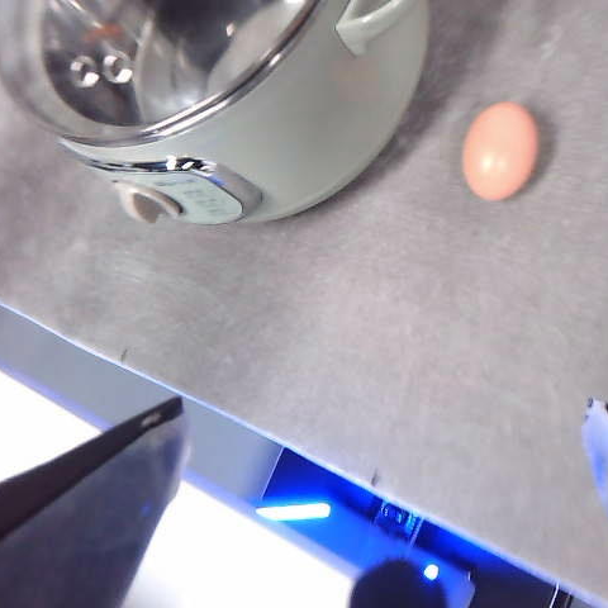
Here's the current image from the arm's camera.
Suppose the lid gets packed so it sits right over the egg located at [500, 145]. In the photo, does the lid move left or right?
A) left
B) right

B) right

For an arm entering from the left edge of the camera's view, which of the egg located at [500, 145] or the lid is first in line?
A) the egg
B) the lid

B) the lid

